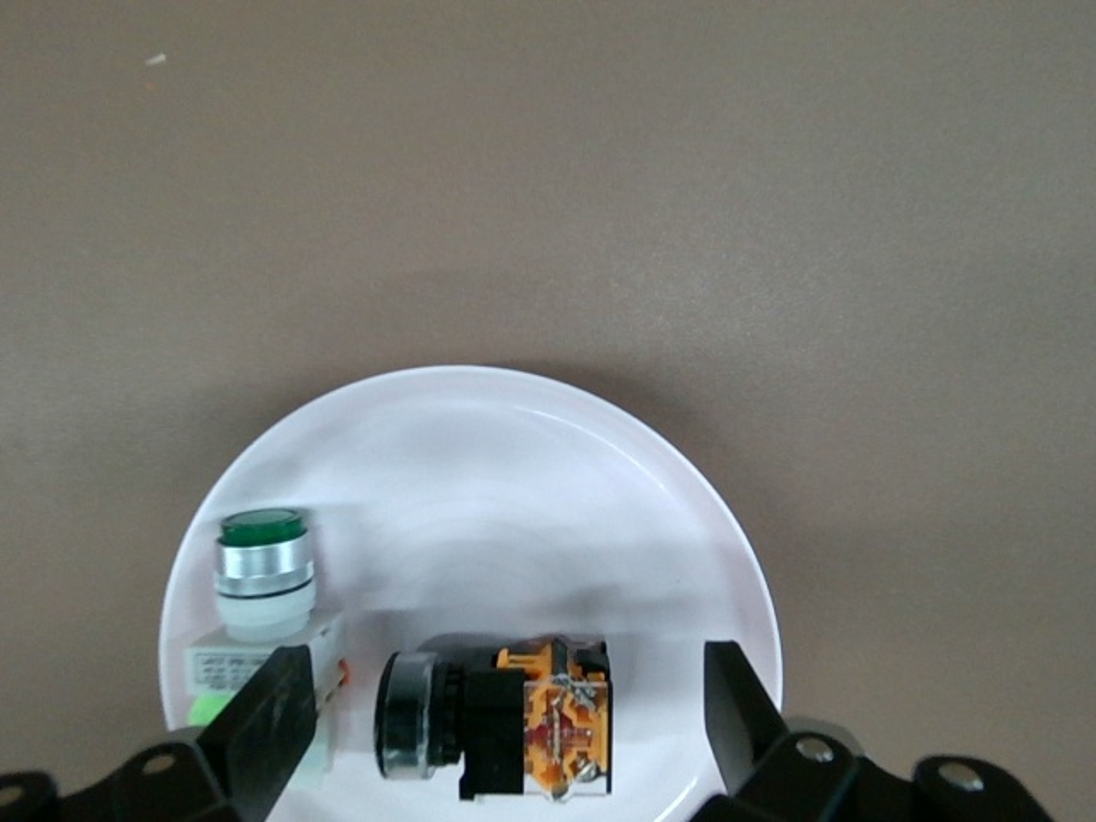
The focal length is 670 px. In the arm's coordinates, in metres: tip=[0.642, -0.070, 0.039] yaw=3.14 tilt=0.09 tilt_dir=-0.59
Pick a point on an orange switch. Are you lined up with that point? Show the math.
Orange switch: at (506, 721)
Spot straight below the gripper: (526, 592)
Error right in the picture ≈ -0.004 m
Error up in the picture ≈ -0.029 m
Picture right, in the arm's axes = (cos(yaw), sin(yaw)) = (cos(3.14), sin(3.14)) = (-1.000, 0.002)
Picture up, in the arm's axes = (-sin(yaw), cos(yaw)) = (-0.002, -1.000)
Move = error right × picture right + error up × picture up = -0.004 × (-1.000, 0.002) + (-0.029) × (-0.002, -1.000) = (0.004, 0.029) m
New position = tip + move = (0.642, -0.070) + (0.004, 0.029) = (0.646, -0.041) m
Distance to move = √(0.004² + 0.029²) = 0.029 m
Lined up (within 0.02 m)? 0.029 ≥ 0.02, so no
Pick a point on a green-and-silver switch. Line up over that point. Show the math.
Green-and-silver switch: at (262, 574)
Spot straight below the gripper: (526, 592)
Error right in the picture ≈ -0.074 m
Error up in the picture ≈ 0.013 m
Picture right, in the arm's axes = (cos(yaw), sin(yaw)) = (cos(3.14), sin(3.14)) = (-1.000, 0.002)
Picture up, in the arm's axes = (-sin(yaw), cos(yaw)) = (-0.002, -1.000)
Move = error right × picture right + error up × picture up = -0.074 × (-1.000, 0.002) + 0.013 × (-0.002, -1.000) = (0.074, -0.013) m
New position = tip + move = (0.642, -0.070) + (0.074, -0.013) = (0.716, -0.083) m
Distance to move = √(0.074² + (-0.013)²) = 0.075 m
Lined up before the move (within 0.02 m)? 0.075 ≥ 0.02, so no
